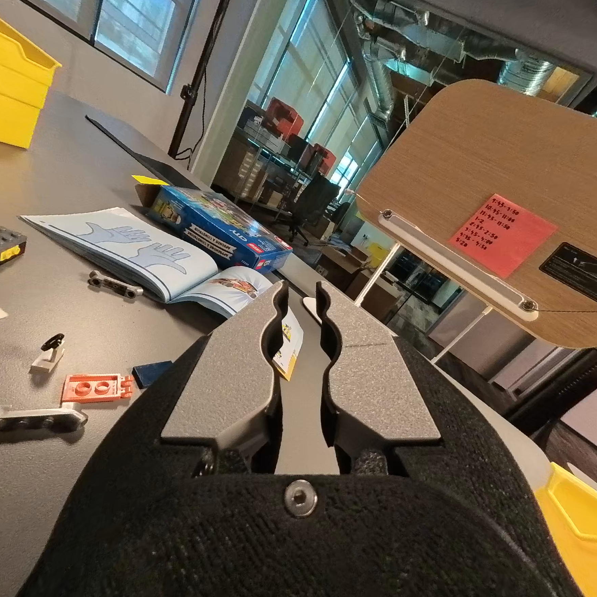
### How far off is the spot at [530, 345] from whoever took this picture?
3222 millimetres.

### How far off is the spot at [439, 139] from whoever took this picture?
379 millimetres.

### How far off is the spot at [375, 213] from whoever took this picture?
389 millimetres.

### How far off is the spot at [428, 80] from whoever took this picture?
3815 millimetres.

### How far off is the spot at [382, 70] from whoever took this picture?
4395 millimetres.

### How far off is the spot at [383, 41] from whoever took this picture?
3576 millimetres.

